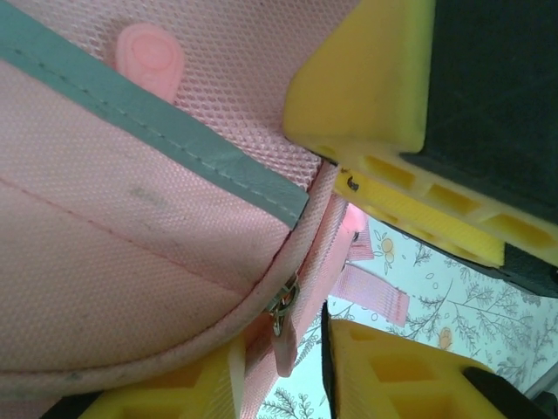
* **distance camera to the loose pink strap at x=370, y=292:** 26 cm
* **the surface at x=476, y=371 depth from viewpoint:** 6 cm
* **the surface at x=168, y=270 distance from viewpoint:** 7 cm
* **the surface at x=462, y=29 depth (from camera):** 4 cm
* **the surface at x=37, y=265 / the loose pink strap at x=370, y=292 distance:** 24 cm
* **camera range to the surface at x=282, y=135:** 7 cm
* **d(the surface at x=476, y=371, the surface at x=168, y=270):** 6 cm
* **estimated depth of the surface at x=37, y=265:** 6 cm
